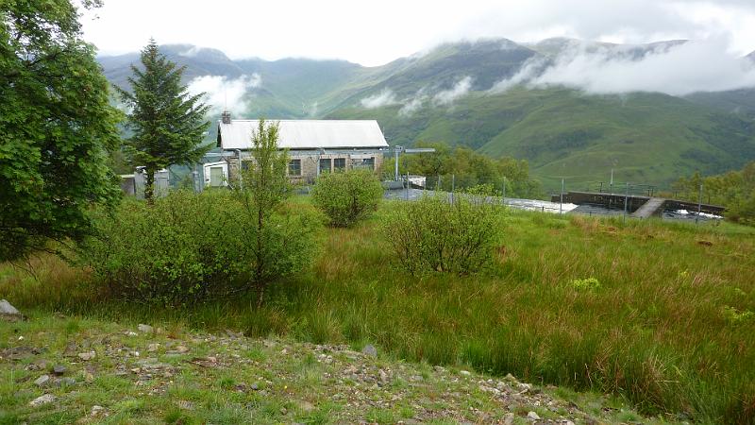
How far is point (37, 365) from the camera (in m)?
4.844
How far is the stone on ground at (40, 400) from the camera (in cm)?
400.8
